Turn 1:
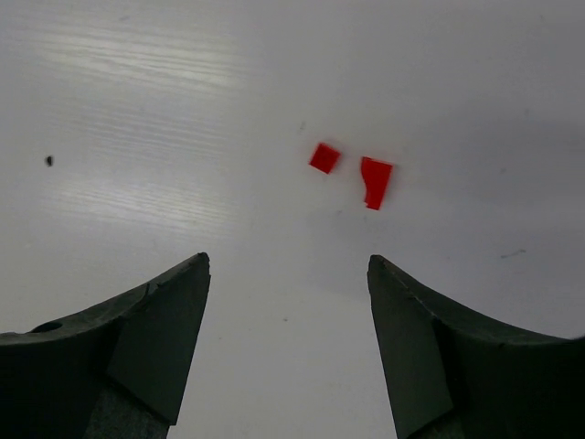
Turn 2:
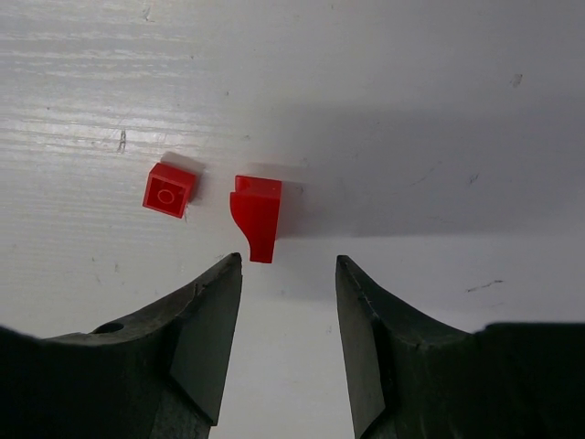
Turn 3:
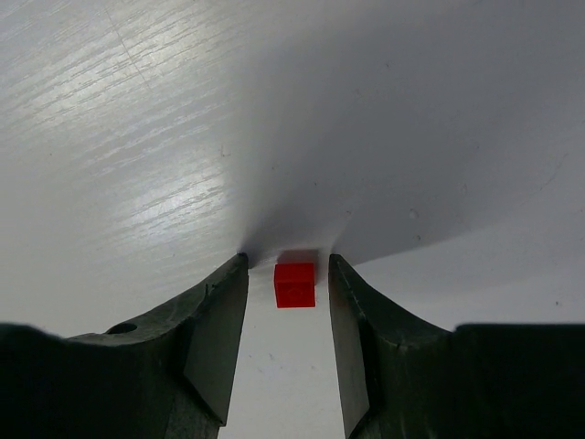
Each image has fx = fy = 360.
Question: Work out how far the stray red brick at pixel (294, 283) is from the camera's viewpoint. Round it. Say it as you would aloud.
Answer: six inches

